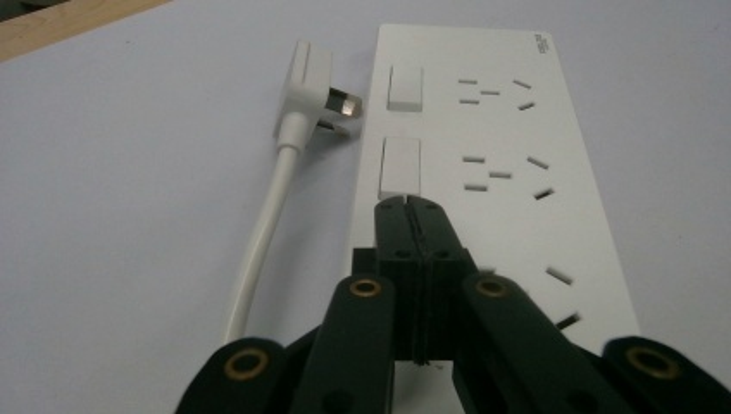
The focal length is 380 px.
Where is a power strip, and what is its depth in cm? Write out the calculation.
Position in the image: (473, 144)
Edge pixels: (362, 166), (599, 196)
Span in the image = √((599 − 362)² + (196 − 166)²) = 239 px
Real span ≈ 8.4 cm
Depth = focal length × real span / span in the image = 380 × 8.4 / 239 = 13.4 cm
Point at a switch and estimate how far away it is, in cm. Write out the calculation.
Position in the image: (404, 88)
Edge pixels: (390, 88), (421, 88)
Span in the image = 421 − 390 = 31 px
Real span ≈ 1.3 cm
Depth = focal length × real span / span in the image = 380 × 1.3 / 31 = 15.9 cm
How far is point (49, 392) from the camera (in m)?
0.119
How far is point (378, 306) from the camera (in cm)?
6.5
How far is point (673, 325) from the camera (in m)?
0.129
